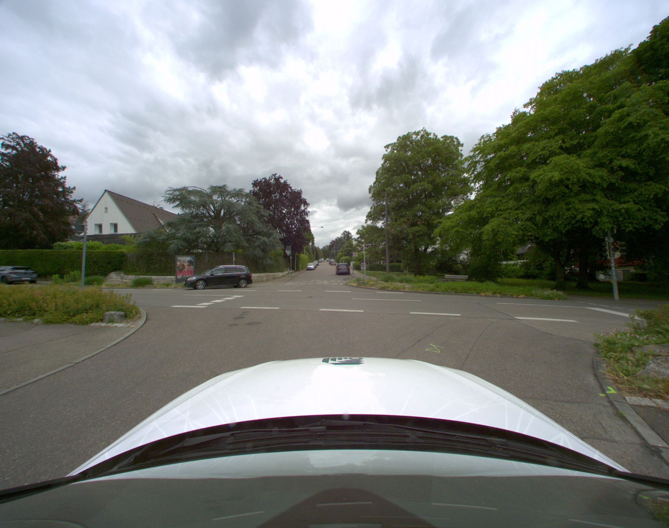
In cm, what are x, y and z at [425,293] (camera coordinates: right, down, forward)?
(480, 170, 1384)

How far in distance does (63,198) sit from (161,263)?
3651 centimetres

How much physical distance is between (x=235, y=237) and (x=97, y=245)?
48.4 ft

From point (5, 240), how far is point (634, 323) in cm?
6176

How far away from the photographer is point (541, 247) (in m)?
19.3

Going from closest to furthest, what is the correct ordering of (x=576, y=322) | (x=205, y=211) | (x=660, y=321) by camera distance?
(x=660, y=321) < (x=576, y=322) < (x=205, y=211)

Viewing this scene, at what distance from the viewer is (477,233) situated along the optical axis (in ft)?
55.2

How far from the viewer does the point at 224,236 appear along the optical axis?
78.1 ft

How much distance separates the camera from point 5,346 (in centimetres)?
493

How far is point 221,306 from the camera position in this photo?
9.02 metres

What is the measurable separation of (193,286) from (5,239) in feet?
138

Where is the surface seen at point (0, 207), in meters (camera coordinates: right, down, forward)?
(-45.99, -7.37, 34.03)

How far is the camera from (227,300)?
1072 cm

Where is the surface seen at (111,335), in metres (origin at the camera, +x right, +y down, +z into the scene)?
(-5.25, 1.65, 5.78)

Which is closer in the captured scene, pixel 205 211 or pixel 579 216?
pixel 579 216

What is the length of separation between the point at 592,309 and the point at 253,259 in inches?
1057

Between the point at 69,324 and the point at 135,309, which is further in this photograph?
the point at 135,309

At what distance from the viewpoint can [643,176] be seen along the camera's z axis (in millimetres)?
14057

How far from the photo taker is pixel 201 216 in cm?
2458

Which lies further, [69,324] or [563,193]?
[563,193]

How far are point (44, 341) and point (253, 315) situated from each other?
4268 millimetres

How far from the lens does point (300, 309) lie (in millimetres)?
8424

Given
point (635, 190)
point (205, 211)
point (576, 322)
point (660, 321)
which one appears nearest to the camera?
point (660, 321)
